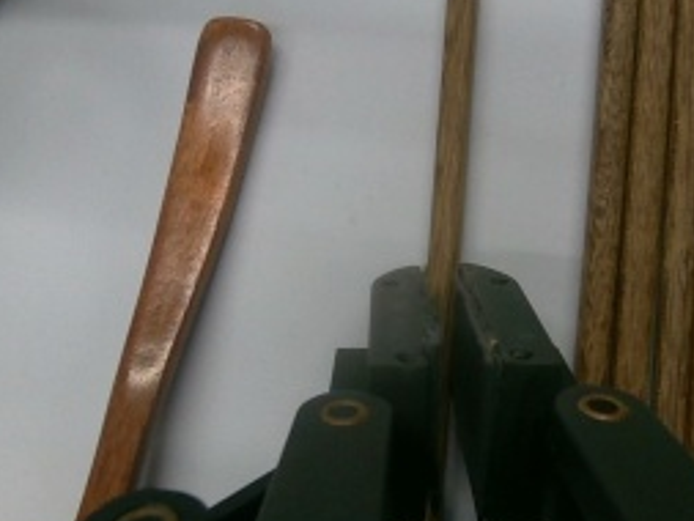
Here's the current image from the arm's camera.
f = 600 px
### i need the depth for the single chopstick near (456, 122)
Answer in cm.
12.0 cm

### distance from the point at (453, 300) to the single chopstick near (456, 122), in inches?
1.7 in

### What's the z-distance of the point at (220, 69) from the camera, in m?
0.126 m

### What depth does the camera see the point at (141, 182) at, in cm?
13.3 cm

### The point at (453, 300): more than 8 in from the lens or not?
no

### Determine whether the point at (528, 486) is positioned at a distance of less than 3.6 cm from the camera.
no

